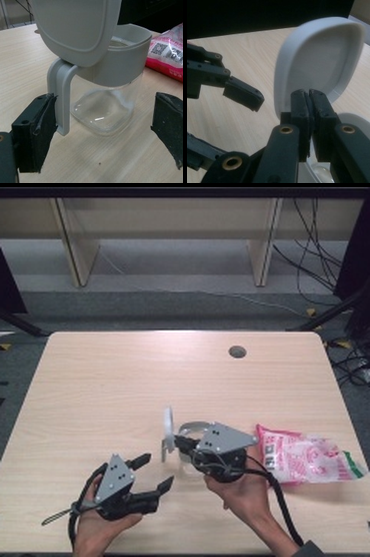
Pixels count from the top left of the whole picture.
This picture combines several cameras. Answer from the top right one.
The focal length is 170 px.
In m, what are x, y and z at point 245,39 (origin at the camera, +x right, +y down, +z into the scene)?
(-0.086, -0.137, 0.441)

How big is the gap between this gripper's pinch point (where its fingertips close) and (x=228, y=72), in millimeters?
86

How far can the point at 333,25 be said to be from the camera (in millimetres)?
88

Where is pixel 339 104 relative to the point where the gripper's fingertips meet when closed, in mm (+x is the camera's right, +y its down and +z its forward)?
(96, 18, 187)

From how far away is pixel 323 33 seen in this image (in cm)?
9.0

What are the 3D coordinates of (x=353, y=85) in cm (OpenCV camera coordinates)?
(16.2, -1.2, 34.4)

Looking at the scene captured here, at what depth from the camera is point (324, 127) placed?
71 mm

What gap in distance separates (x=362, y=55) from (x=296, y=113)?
457 mm

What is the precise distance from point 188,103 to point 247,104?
0.15 meters

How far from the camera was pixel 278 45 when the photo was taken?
435 mm

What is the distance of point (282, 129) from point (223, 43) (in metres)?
0.40

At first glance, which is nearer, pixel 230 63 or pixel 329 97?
pixel 329 97

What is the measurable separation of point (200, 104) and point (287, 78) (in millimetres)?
221

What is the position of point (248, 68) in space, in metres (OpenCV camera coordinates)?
(-0.062, -0.048, 0.351)

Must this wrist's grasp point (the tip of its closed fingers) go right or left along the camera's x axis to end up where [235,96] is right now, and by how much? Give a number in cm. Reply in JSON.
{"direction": "left", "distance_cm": 6.0}

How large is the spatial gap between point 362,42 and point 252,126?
0.19 metres

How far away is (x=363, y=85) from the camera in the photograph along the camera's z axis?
348 mm

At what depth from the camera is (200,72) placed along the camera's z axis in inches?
5.93

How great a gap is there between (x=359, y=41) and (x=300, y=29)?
57mm

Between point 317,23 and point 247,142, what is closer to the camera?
point 317,23

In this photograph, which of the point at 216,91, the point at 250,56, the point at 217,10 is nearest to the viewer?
the point at 216,91

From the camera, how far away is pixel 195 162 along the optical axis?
111mm

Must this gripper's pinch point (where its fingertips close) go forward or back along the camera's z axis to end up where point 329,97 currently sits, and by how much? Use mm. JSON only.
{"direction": "forward", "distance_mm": 36}

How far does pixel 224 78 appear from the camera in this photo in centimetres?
15.9

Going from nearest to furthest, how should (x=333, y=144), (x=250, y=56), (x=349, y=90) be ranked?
(x=333, y=144), (x=349, y=90), (x=250, y=56)

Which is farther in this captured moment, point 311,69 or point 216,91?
point 216,91

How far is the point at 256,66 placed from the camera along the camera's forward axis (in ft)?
1.17
